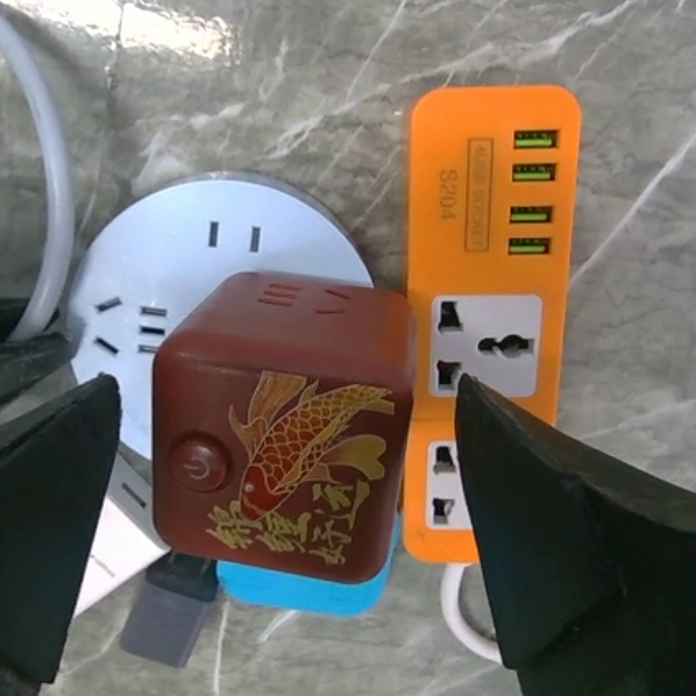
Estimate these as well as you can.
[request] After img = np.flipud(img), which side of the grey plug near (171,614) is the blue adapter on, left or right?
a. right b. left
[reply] a
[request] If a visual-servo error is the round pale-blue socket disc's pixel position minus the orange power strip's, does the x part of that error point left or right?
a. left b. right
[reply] a
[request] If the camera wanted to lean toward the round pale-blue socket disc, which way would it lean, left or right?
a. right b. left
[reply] b
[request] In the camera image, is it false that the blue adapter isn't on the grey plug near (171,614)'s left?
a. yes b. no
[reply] b
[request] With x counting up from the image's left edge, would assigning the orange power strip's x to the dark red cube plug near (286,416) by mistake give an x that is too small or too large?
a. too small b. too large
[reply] b
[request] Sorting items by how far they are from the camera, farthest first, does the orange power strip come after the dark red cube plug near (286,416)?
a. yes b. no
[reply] b
